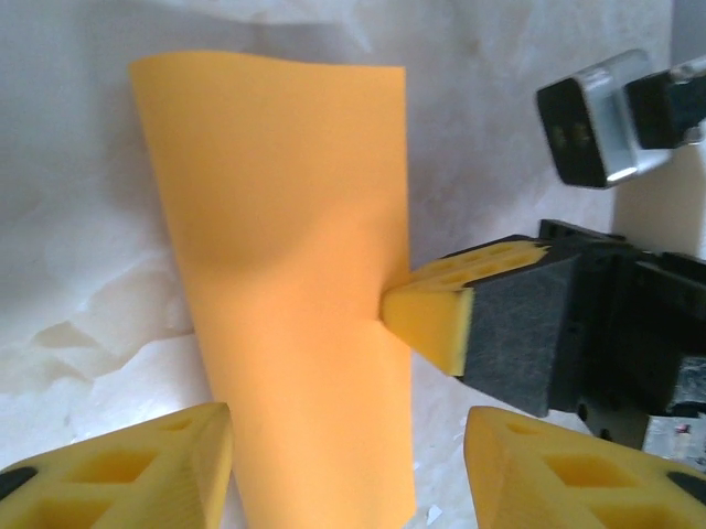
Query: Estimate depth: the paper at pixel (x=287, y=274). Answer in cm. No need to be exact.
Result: roughly 14 centimetres
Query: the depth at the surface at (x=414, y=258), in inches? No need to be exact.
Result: roughly 9 inches
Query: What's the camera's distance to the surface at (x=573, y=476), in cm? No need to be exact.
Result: roughly 7 centimetres
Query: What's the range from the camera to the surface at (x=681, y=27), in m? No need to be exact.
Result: roughly 0.50 metres
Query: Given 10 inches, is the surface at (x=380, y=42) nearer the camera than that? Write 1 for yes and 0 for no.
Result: 1
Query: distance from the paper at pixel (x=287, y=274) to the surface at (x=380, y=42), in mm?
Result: roughly 117 millimetres
